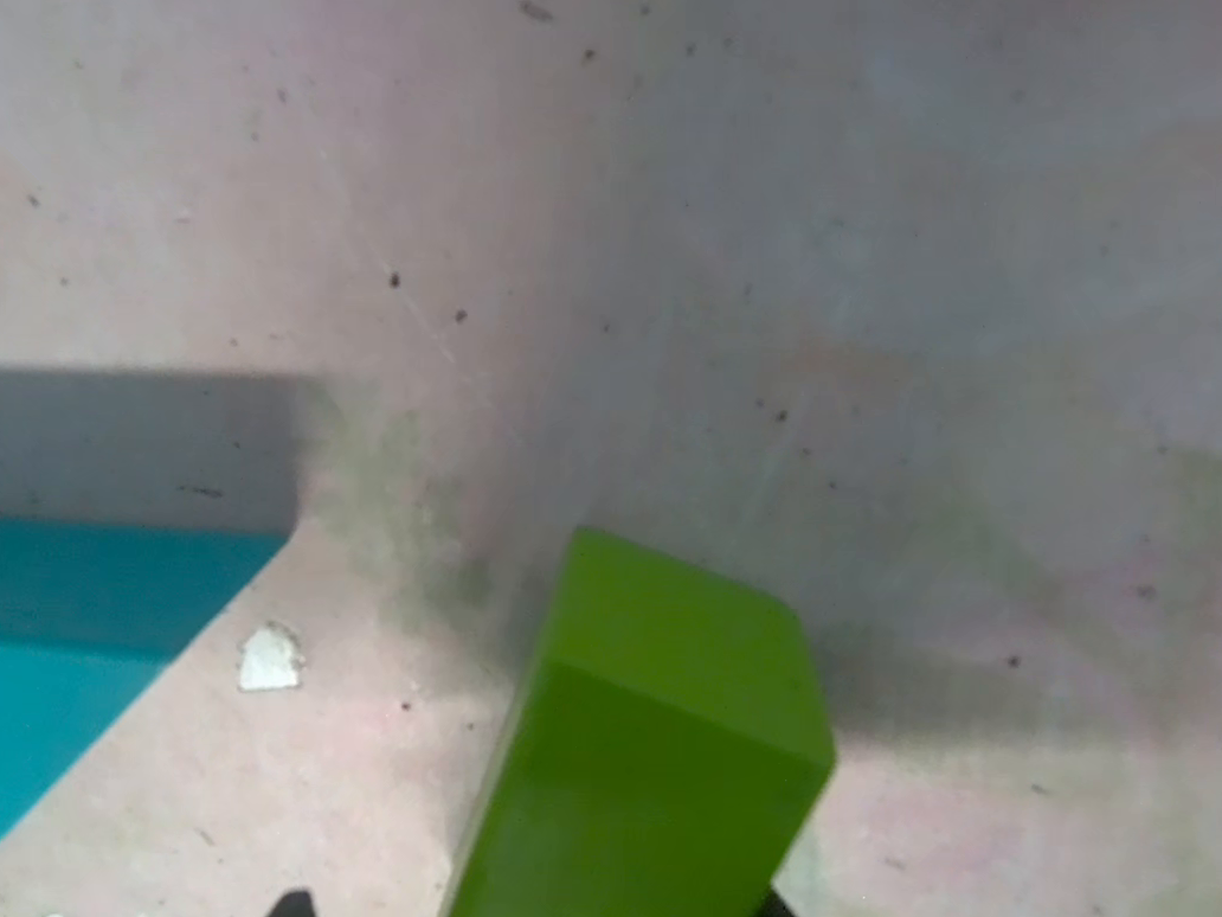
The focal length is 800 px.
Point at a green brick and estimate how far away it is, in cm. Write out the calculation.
Position in the image: (666, 761)
Edge pixels: (483, 802), (762, 898)
Size in pixels = sqrt((762 - 483)**2 + (898 - 802)**2) = 295 px
Actual size ~ 3.0 cm
Distance from the camera = focal length * actual size / size in pixels = 800 * 3.0 / 295 = 8.1 cm
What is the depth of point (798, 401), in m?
0.095
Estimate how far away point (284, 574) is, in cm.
11.4
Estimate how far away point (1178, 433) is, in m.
0.089
